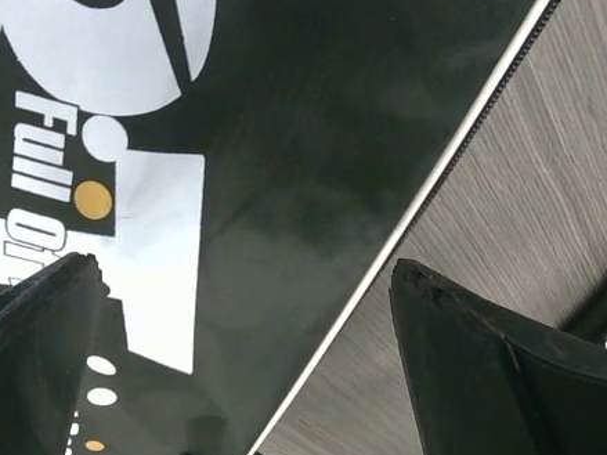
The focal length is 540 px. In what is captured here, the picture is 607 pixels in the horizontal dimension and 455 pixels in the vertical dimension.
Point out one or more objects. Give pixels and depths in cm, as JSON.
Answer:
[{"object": "bag", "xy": [296, 75], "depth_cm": 13.2}]

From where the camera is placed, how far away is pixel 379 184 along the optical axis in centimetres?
14.9

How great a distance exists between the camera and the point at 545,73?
206mm

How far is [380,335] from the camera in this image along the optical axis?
294 millimetres

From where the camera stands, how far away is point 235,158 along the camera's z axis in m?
0.147

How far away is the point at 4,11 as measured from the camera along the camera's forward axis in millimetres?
126

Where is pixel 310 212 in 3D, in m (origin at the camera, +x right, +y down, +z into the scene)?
(0.002, -0.005, 0.157)

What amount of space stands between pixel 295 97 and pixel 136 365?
0.130m

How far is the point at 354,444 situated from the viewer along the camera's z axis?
370 millimetres

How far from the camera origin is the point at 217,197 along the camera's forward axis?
155 millimetres

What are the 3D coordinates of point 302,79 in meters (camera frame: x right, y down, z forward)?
(0.000, -0.037, 0.133)

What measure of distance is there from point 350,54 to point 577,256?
0.204 metres

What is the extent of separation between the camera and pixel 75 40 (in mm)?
130

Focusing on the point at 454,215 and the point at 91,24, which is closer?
the point at 91,24

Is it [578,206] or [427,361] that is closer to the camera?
[427,361]

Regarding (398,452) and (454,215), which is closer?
(454,215)

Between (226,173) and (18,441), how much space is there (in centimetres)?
8.2

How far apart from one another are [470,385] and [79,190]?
0.385ft
